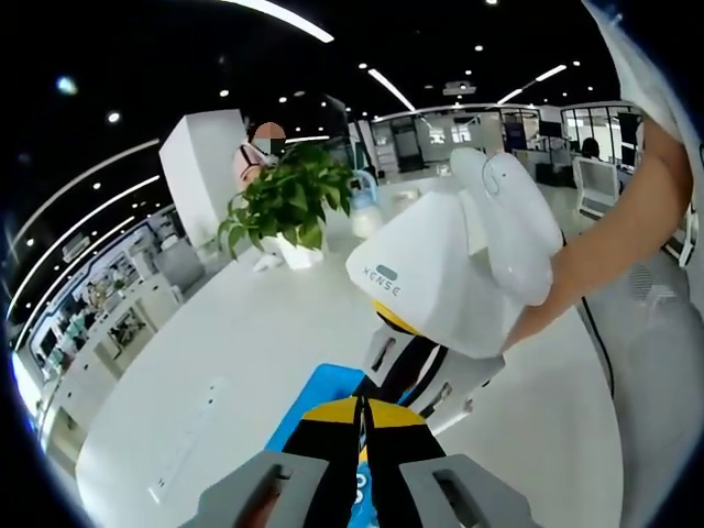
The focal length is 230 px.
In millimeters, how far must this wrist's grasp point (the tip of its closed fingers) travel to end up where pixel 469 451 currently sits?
162

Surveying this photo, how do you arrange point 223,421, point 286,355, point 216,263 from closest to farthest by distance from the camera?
point 223,421 → point 286,355 → point 216,263

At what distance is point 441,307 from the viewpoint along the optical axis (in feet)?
0.230

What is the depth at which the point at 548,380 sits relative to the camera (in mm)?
201

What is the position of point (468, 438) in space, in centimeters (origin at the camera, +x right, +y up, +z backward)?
(10.8, -16.1, -18.8)

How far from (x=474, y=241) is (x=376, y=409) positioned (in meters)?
0.086

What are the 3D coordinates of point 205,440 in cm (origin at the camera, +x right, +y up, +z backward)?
(-24.9, -24.2, -23.6)

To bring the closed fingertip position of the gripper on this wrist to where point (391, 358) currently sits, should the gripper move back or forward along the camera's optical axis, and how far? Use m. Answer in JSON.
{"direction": "forward", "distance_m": 0.032}

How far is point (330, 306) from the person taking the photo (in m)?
0.462

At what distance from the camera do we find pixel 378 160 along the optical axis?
5229mm

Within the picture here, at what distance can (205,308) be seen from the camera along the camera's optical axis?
0.634 m

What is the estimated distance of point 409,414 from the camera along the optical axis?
0.308ft

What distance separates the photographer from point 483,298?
0.235ft

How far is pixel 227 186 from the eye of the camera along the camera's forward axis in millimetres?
2432

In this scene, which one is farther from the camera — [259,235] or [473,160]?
[259,235]

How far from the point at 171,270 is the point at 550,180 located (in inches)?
217.76

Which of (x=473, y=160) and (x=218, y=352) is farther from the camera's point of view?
(x=218, y=352)

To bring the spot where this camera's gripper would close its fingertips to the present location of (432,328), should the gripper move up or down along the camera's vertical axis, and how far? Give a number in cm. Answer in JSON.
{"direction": "up", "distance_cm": 4.5}

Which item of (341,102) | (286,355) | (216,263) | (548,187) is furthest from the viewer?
(548,187)

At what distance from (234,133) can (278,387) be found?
356.9 centimetres

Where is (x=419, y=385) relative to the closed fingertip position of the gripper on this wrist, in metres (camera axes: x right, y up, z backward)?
(0.030, -0.003, -0.016)

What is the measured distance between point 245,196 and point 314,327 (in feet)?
1.238

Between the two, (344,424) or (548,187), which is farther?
(548,187)

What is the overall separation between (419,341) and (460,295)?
0.077 m

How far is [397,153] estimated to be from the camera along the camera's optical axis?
5049 millimetres

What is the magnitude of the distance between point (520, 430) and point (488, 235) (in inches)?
9.35

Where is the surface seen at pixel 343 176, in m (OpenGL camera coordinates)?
(-0.056, 0.284, -0.556)
